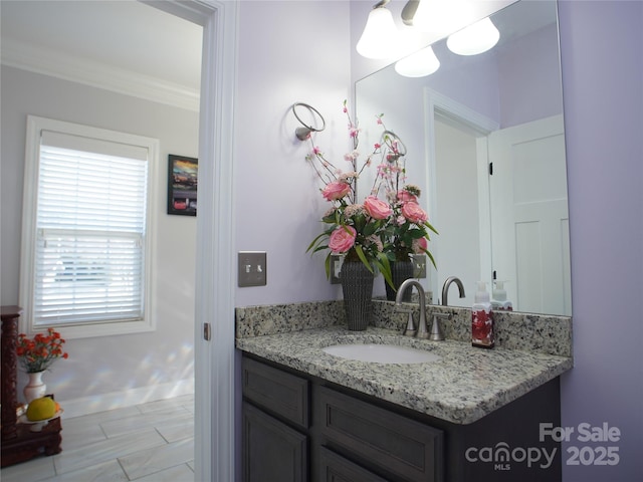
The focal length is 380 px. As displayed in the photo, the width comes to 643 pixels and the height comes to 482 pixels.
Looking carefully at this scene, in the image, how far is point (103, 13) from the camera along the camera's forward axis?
7.58 ft

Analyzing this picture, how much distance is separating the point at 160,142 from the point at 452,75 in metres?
2.71

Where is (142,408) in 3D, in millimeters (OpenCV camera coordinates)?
(-1447, 1350, 3039)

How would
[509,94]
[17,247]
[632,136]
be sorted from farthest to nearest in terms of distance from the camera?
[17,247] → [509,94] → [632,136]

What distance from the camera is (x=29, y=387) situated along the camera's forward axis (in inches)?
97.0

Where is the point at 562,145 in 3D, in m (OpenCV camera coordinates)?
(0.70, -0.28, 1.09)

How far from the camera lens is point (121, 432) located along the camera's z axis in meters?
2.60

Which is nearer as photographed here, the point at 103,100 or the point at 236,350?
the point at 236,350

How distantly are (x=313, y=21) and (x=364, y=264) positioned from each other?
3.58 feet

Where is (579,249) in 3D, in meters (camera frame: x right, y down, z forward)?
(0.71, 0.02, 1.04)

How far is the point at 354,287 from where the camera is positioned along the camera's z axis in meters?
1.45

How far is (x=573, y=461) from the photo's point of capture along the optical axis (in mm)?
1030

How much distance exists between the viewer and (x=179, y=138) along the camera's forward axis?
136 inches

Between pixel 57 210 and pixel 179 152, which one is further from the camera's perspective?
pixel 179 152

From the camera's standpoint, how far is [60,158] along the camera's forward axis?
9.45ft

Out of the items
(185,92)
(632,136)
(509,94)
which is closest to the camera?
(632,136)

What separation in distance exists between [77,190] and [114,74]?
974mm

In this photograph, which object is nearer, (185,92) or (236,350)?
(236,350)

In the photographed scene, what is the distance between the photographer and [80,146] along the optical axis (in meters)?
2.94

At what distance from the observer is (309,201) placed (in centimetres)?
158

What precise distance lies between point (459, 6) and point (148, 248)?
9.40ft

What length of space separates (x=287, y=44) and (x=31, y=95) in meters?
2.34

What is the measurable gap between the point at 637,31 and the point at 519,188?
47 cm
